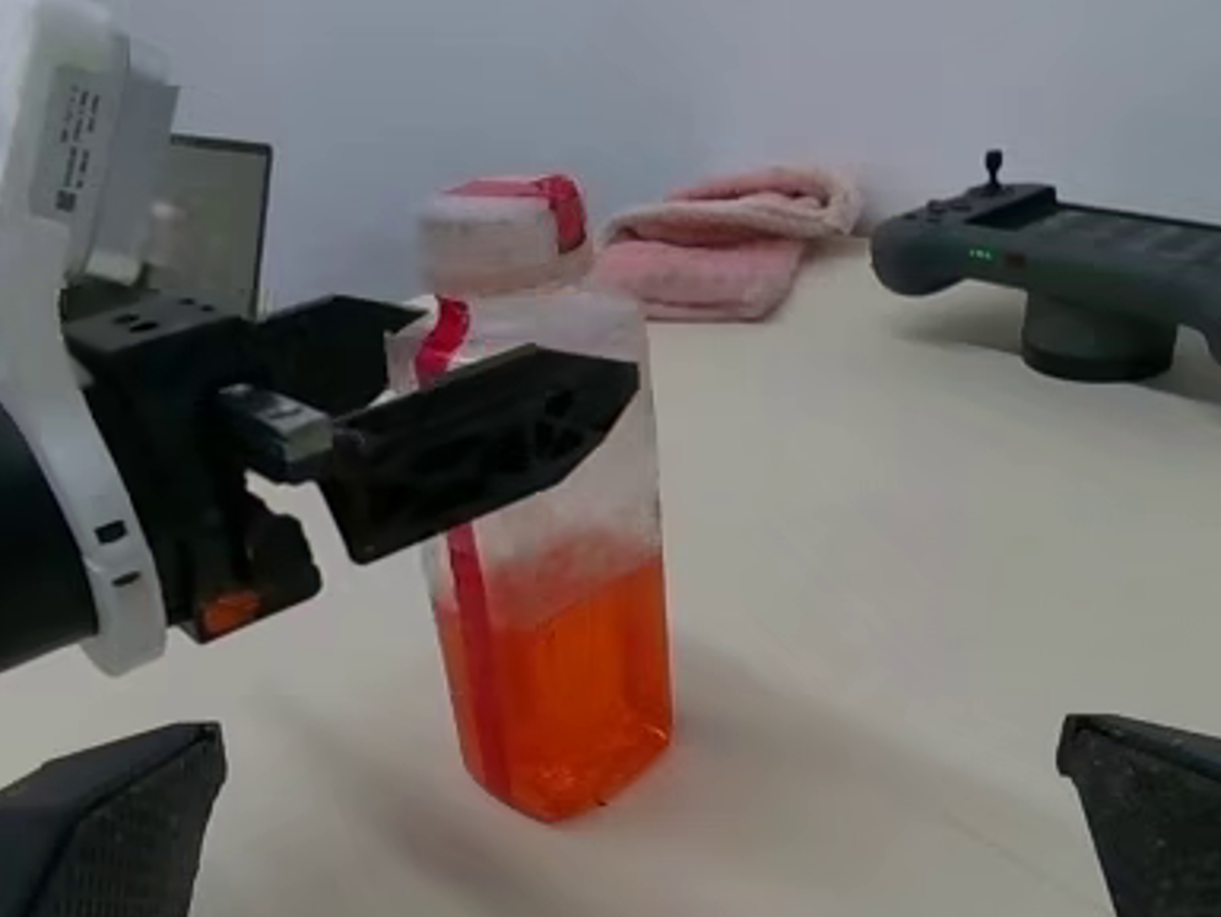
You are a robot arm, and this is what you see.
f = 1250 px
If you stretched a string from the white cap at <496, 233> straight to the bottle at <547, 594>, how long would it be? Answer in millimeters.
around 89 millimeters

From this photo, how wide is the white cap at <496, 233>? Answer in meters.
around 0.028 meters

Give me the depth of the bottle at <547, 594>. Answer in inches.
around 12.5 inches

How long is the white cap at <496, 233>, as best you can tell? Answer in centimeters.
around 3.9 centimeters

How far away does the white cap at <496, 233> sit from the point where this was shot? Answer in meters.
around 0.285 meters

